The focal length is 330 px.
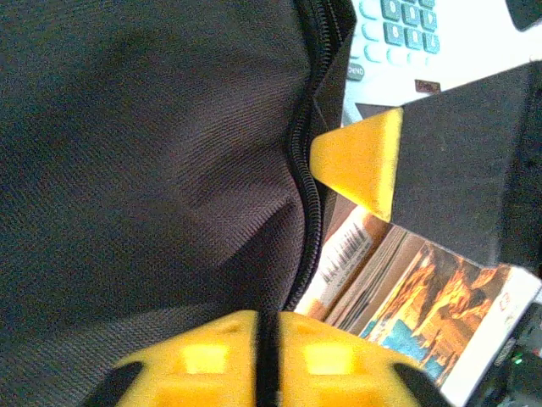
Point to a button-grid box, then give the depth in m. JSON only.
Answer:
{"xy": [398, 25], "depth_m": 0.228}

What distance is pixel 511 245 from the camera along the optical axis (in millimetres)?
99

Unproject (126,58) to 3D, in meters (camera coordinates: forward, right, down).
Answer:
(0.118, -0.050, -0.053)

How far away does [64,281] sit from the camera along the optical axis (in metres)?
0.100

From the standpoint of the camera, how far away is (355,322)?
0.647 feet

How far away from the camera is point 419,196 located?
0.330 feet

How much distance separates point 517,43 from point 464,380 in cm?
37.2

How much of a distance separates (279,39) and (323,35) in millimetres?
21

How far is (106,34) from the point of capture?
0.116 meters

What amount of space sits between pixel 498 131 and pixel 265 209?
80mm

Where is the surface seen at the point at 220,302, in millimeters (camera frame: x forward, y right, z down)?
(122, -16, 35)

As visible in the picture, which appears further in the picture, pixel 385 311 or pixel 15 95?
pixel 385 311

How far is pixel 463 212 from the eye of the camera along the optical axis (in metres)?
0.097

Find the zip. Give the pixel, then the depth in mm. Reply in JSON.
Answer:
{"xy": [306, 170], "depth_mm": 138}

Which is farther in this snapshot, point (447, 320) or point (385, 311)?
point (447, 320)

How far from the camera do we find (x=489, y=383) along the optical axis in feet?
1.276

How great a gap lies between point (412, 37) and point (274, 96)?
0.514ft

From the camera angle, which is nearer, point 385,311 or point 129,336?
point 129,336

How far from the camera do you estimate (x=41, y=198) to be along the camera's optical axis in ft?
0.327
